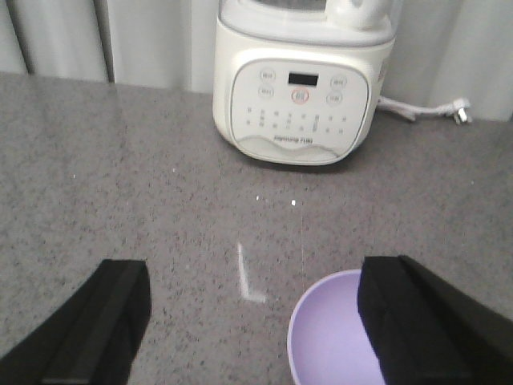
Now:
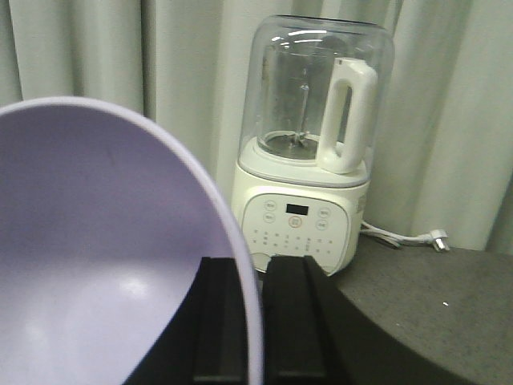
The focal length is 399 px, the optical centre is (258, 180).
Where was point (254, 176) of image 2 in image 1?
[244, 36]
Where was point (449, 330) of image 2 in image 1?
[479, 211]
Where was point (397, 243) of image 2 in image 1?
[414, 117]
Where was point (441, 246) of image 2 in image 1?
[463, 117]
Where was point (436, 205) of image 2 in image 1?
[461, 69]
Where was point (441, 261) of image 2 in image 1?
[462, 134]
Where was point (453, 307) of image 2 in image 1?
[481, 186]
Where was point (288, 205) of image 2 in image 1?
[291, 74]
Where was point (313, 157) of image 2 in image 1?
[322, 8]
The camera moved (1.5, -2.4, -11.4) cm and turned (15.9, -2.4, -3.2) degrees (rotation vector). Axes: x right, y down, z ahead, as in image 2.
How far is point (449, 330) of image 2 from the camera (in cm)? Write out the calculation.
Match in image 1: (479, 211)
Lens distortion: small
With the camera's turn undone = (479, 211) rotated by (-15.9, 2.4, 3.2) degrees = (512, 345)
Shift in x = 512 - 449 = 63 px
Pixels from centre = 512 - 258 = 254 px
Depth = (focal length * move right - pixels from centre * move ahead) / shift = (399 * 1.5 - 254 * (-11.4)) / 63 = (598.5 - (-2895.6)) / 63 = 3494.1 / 63 = 55.5 cm
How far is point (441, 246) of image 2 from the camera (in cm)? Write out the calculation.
Match in image 1: (463, 117)
Lens distortion: small
With the camera's turn undone = (463, 117) rotated by (-15.9, 2.4, 3.2) degrees = (485, 241)
Shift in x = 485 - 441 = 44 px
Pixels from centre = 485 - 258 = 227 px
Depth = (focal length * move right - pixels from centre * move ahead) / shift = (399 * 1.5 - 227 * (-11.4)) / 44 = (598.5 - (-2587.8)) / 44 = 3186.3 / 44 = 72.4 cm
